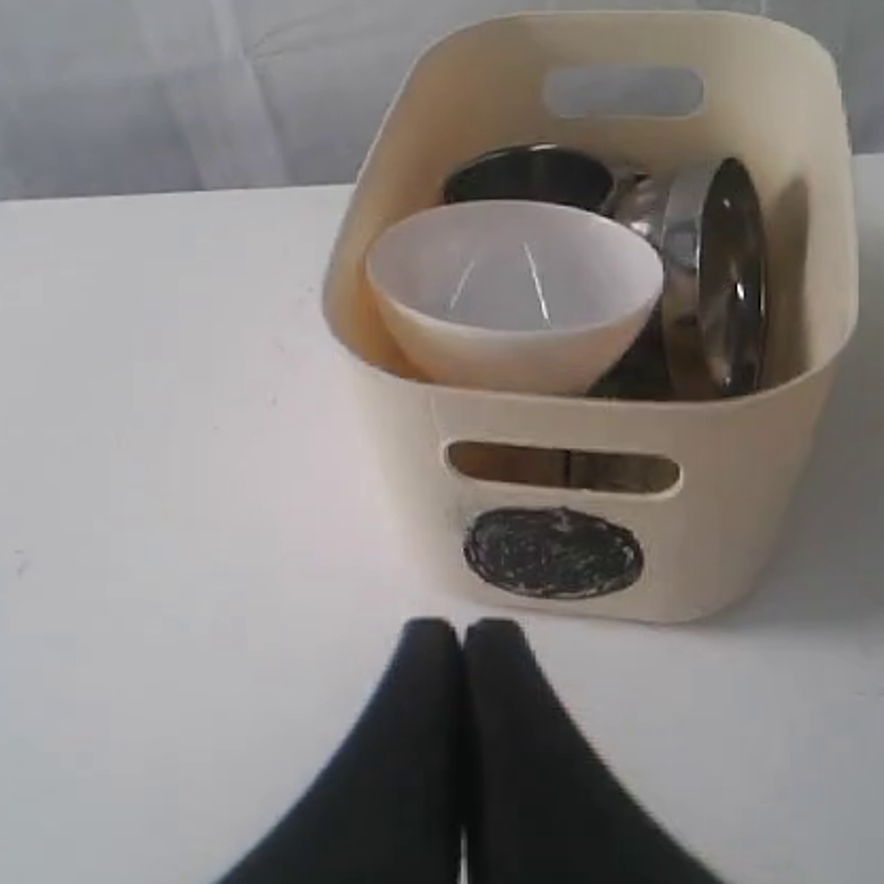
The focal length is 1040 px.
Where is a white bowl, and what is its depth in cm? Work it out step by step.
Position in the image: (504, 294)
Edge pixels: (375, 289), (653, 303)
Apparent span = √((653 − 375)² + (303 − 289)²) = 278 px
Physical span ≈ 10.3 cm
Distance from the camera = focal length × physical span / apparent span = 1040 × 10.3 / 278 = 38.5 cm
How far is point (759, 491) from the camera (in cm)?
35.5
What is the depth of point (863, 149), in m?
0.686
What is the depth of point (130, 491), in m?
0.505
